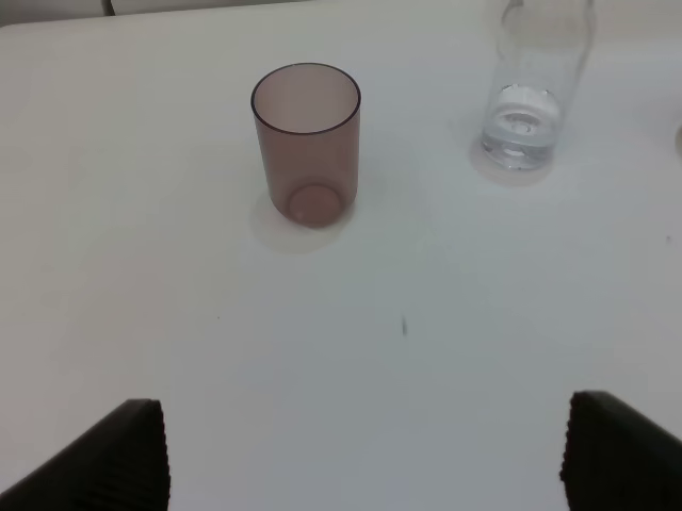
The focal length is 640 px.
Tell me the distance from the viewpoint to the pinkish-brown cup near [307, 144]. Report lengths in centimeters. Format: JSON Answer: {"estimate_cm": 40.6}
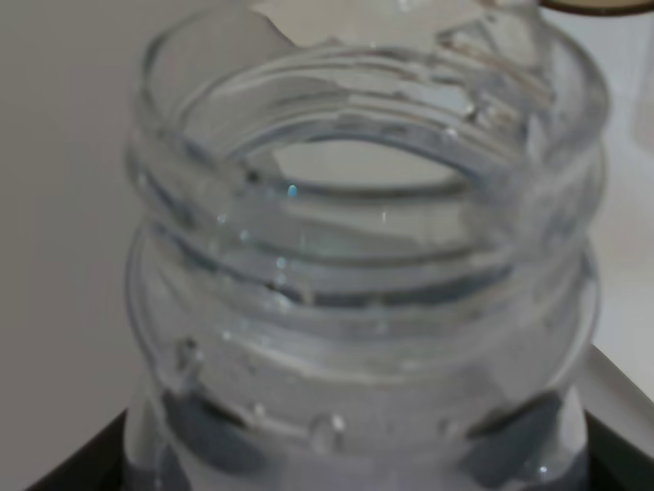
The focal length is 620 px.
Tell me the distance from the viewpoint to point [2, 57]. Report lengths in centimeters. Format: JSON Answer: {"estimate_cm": 36.2}
